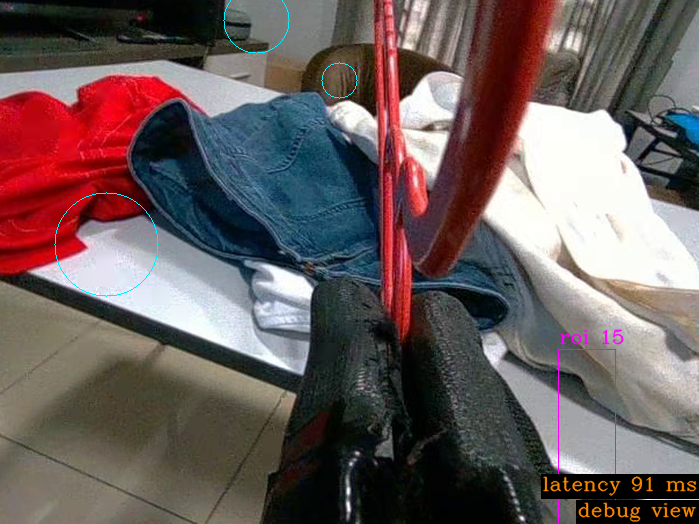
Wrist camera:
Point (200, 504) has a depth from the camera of 88.7 cm.
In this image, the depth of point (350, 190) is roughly 38.8 cm.
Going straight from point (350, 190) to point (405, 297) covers 30.9 cm.
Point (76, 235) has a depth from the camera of 34.8 cm.
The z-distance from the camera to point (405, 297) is 8.7 cm.
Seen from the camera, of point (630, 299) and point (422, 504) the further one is point (630, 299).
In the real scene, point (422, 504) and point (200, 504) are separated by 97.9 cm, point to point.
